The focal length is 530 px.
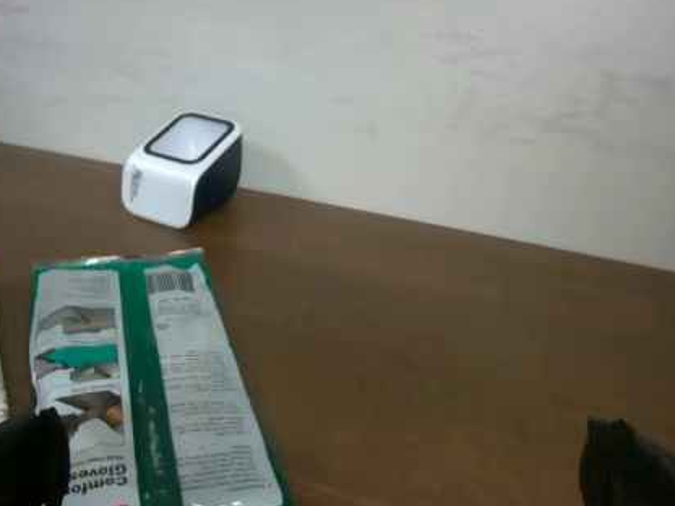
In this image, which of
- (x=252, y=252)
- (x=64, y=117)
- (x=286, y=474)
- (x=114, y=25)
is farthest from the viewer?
(x=64, y=117)

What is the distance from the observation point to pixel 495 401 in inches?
14.65

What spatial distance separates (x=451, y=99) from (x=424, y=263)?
17.5cm

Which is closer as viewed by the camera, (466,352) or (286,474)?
(286,474)

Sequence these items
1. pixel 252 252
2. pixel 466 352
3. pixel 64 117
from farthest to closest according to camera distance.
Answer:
pixel 64 117 > pixel 252 252 > pixel 466 352

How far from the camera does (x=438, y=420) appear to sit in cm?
34.9

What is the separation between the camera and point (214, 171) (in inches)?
21.16

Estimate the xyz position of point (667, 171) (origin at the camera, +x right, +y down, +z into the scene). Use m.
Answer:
(0.334, -0.083, 0.549)

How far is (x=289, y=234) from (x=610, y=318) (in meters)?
0.32

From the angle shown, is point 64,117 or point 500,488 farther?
point 64,117

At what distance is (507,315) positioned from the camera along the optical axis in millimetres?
473

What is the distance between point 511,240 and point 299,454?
1.325 feet

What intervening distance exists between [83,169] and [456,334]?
50.0 centimetres

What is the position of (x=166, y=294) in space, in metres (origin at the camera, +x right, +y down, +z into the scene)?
(-0.133, 0.032, 0.401)

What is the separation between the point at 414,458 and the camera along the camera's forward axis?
31.8cm

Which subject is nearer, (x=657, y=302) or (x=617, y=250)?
(x=657, y=302)

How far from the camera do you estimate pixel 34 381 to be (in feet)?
0.97

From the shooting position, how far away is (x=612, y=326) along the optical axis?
48.0 centimetres

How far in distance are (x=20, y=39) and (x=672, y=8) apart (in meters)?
0.70

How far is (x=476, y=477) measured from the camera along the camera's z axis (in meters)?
0.31

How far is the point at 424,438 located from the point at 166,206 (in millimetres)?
343

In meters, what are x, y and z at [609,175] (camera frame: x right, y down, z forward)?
(0.283, -0.081, 0.563)

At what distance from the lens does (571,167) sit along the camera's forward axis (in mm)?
566
